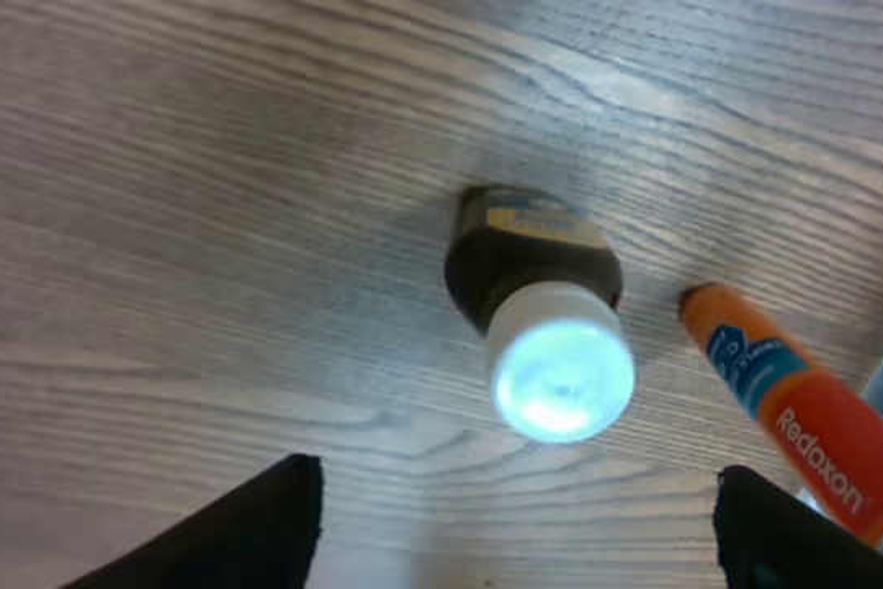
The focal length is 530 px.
Query: In a mirror-image copy of this photo, is the orange tube to the right or left of the white cap at pixel (560, 362)?
1: right
2: left
Result: 2
Query: Pulling a string tight with the orange tube as the anchor and the white cap at pixel (560, 362) as the far end, which way does it stretch in the image, left or right?
1: left
2: right
Result: 1
Query: To drag a selection box from the center of the white cap at pixel (560, 362) to the center of the orange tube in top-origin pixel coordinates, would the y displacement be positive or negative?
1: positive
2: negative
Result: 1
